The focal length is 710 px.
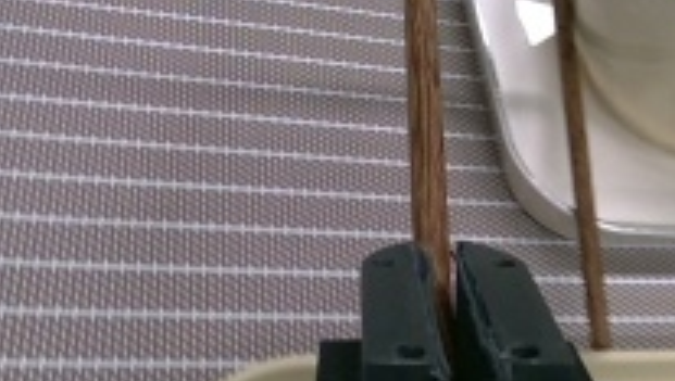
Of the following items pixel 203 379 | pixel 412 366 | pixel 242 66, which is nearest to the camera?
pixel 412 366

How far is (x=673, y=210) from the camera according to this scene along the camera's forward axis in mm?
225

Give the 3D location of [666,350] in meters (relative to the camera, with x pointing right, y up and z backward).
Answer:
(0.088, -0.042, -0.181)

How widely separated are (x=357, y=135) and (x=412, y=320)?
139 millimetres

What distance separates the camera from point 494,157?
223 mm

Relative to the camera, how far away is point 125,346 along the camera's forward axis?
0.541 ft

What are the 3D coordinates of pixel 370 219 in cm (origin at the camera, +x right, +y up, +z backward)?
(0.9, -0.9, -20.1)

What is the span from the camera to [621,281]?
0.678 ft

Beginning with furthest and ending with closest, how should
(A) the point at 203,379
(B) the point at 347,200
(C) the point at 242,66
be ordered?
(C) the point at 242,66
(B) the point at 347,200
(A) the point at 203,379

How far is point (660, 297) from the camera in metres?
0.21

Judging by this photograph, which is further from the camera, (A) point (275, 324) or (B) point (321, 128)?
(B) point (321, 128)

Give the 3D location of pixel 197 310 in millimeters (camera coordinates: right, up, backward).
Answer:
(-34, -30, -174)

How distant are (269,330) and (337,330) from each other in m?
0.02

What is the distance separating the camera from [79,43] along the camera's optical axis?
215 mm

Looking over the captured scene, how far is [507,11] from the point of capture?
264mm

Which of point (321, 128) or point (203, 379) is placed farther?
point (321, 128)

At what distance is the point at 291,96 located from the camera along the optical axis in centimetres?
22.0

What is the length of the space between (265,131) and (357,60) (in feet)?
0.15

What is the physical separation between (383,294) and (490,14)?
194mm

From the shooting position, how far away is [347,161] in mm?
211

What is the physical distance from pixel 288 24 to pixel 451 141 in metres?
0.07

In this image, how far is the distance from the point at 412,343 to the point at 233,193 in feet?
0.41

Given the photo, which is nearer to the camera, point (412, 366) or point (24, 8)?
point (412, 366)
